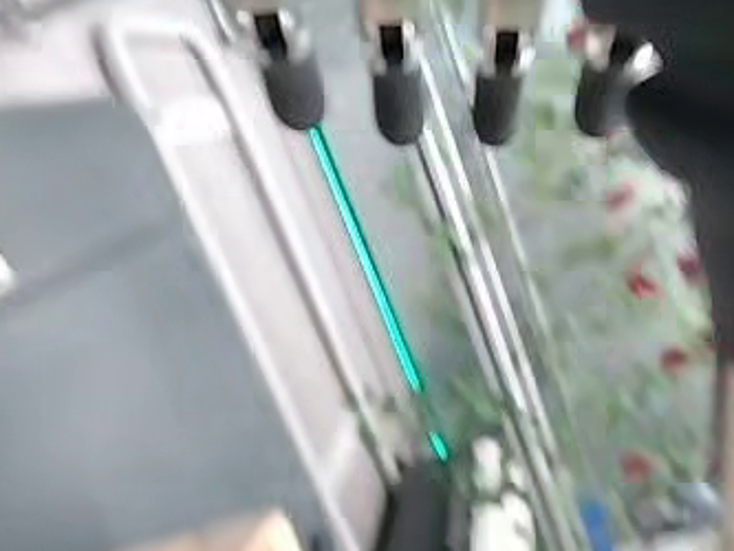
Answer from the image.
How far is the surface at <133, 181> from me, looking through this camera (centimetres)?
I'd estimate 65.3 centimetres.
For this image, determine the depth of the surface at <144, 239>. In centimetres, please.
The depth is 63.8 centimetres.
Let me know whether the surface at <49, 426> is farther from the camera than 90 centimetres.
no
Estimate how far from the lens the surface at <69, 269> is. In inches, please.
21.5 inches, roughly.
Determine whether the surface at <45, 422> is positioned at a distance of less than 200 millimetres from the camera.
no
